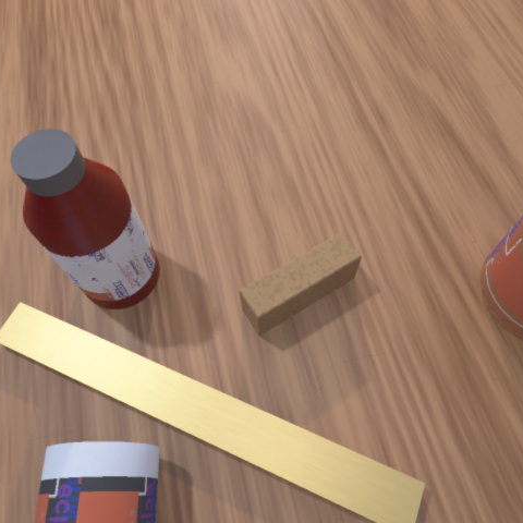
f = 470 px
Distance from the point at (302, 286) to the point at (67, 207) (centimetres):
13.7
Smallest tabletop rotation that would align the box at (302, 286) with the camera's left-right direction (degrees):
32
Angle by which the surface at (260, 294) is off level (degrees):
0
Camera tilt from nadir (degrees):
28
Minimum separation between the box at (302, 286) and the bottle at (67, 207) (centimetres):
6.2
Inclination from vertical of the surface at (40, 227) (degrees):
30
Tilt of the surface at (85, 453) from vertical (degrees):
89
